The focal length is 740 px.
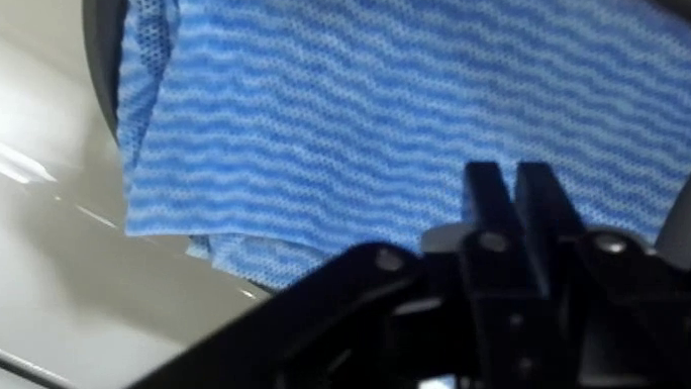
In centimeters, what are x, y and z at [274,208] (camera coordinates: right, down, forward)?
(-2.3, 0.4, 24.1)

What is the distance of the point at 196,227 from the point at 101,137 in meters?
0.098

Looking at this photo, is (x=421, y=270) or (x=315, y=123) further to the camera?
(x=315, y=123)

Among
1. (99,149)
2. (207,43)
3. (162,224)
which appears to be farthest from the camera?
(99,149)

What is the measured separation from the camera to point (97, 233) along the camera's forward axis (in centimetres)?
32.3

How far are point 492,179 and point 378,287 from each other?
0.053 meters

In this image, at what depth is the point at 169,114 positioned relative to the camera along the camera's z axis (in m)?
0.213

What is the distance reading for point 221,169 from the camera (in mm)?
228

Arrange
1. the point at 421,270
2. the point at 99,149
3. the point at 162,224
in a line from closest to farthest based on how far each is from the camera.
the point at 421,270 → the point at 162,224 → the point at 99,149

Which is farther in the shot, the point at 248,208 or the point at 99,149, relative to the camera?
the point at 99,149

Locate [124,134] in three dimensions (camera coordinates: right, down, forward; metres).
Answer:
(-0.064, -0.017, 0.215)

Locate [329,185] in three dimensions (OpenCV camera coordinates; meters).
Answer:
(-0.005, -0.003, 0.240)

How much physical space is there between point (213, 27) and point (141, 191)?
0.186 feet

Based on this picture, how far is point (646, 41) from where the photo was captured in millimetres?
208

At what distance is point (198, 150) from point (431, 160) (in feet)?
0.240

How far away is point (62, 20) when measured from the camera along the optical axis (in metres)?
0.292

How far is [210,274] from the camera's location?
329 millimetres

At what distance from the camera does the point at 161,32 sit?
0.200 meters

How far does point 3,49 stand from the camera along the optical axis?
0.980ft

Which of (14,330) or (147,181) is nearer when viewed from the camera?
(147,181)

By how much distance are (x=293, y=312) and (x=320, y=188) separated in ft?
0.439

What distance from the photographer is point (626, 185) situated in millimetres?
236
